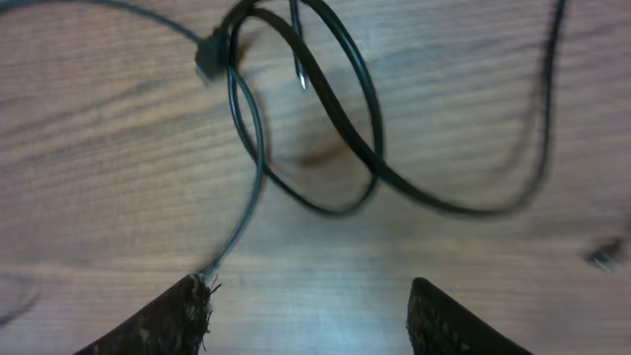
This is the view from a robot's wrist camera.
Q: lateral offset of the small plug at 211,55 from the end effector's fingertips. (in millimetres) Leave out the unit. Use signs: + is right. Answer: -63
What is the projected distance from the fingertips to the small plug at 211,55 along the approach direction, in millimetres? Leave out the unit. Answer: 137
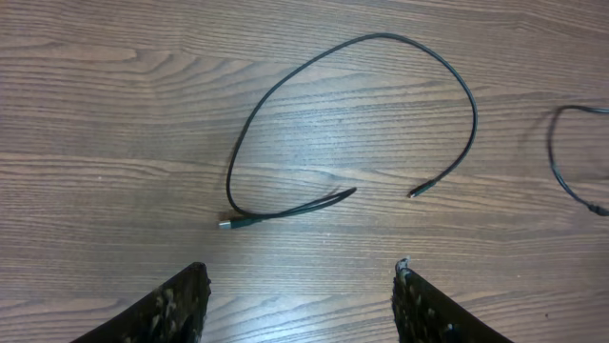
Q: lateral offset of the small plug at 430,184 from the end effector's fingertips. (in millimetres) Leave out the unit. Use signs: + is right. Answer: 165
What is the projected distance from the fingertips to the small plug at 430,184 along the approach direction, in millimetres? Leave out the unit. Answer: 287
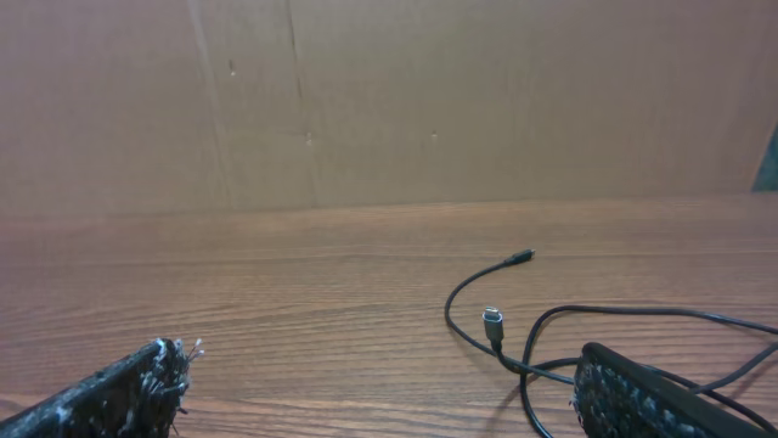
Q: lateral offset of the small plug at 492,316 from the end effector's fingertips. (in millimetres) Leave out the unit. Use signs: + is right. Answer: 67
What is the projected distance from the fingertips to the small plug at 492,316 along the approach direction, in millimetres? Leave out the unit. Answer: 129
